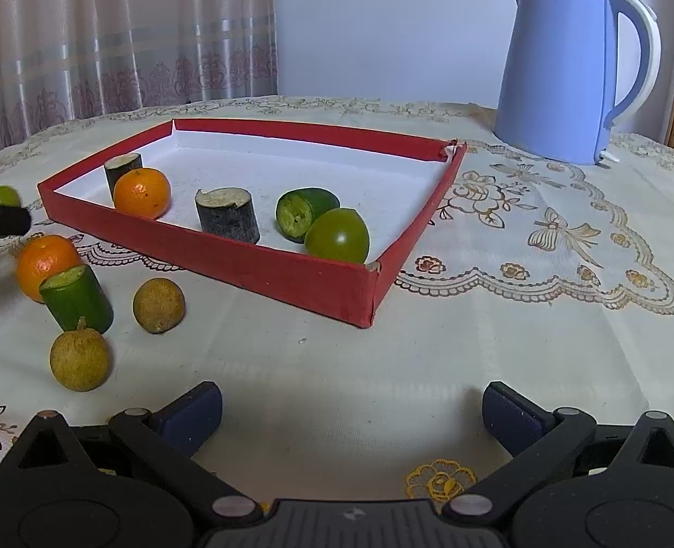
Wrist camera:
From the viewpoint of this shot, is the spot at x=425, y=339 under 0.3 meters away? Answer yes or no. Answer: Yes
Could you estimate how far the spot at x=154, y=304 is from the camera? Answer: 0.18 meters
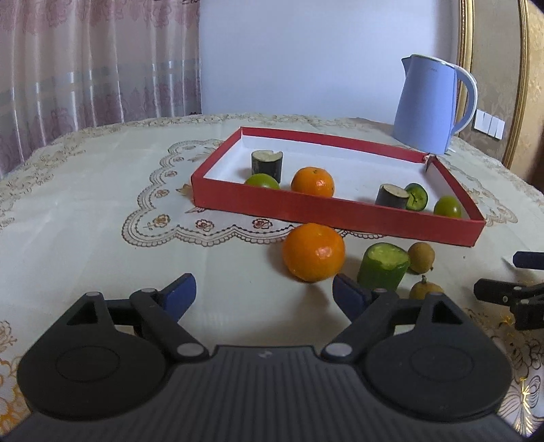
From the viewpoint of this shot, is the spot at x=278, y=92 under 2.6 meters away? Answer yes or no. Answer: Yes
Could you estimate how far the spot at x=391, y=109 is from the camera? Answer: 1.00 meters
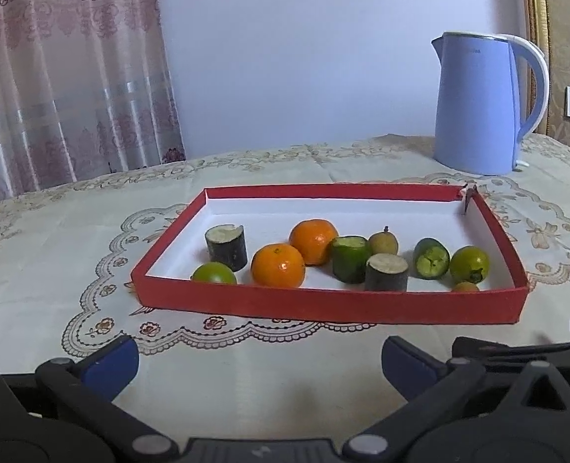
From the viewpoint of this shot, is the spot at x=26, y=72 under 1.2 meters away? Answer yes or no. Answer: Yes
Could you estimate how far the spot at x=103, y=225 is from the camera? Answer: 0.46 meters
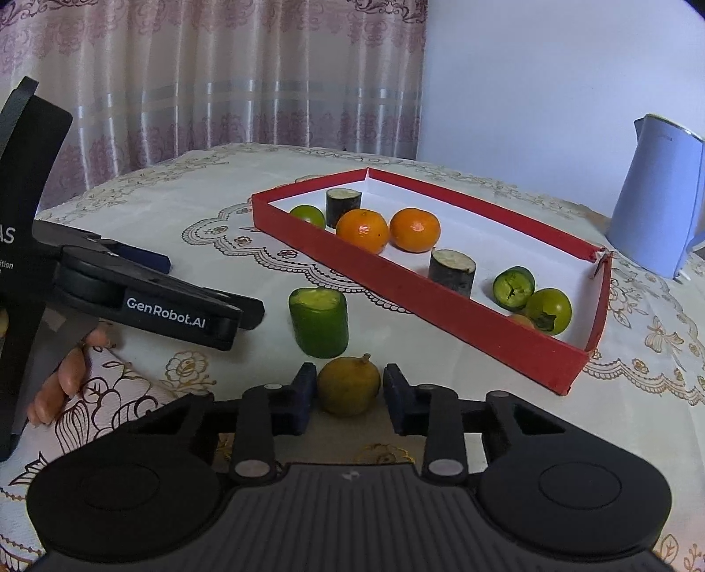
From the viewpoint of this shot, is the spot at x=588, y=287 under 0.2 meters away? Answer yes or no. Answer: No
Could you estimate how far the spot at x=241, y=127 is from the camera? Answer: 0.87 meters
